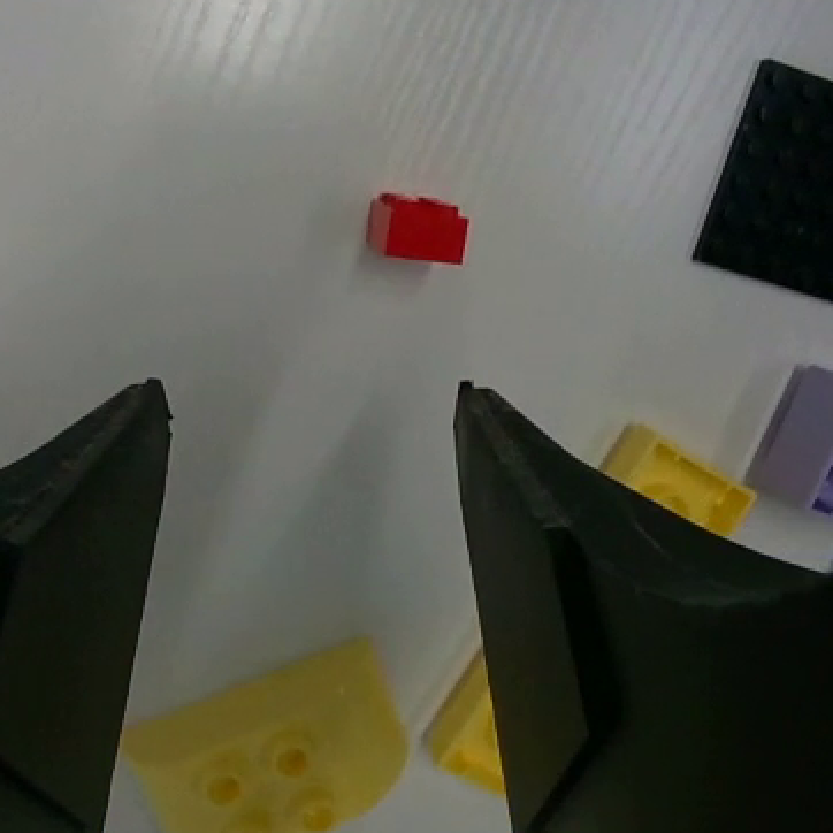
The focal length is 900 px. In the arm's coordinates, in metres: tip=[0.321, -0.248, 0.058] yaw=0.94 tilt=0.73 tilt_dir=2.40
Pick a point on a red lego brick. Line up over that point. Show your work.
Red lego brick: at (419, 228)
Where the gripper would land: (295, 346)
Error right in the picture ~ 0.024 m
Error up in the picture ~ 0.027 m
Picture right, in the arm's axes = (cos(yaw), sin(yaw)) = (cos(0.94), sin(0.94)) = (0.590, 0.808)
Picture up, in the arm's axes = (-sin(yaw), cos(yaw)) = (-0.808, 0.590)
Move = error right * picture right + error up * picture up = 0.024 * (0.590, 0.808) + 0.027 * (-0.808, 0.590) = (-0.008, 0.035) m
New position = tip + move = (0.321, -0.248) + (-0.008, 0.035) = (0.313, -0.213) m
Length of the move = sqrt((-0.008)**2 + 0.035**2) = 0.036 m
Already lined up (within 0.02 m)? 0.036 >= 0.02, so no
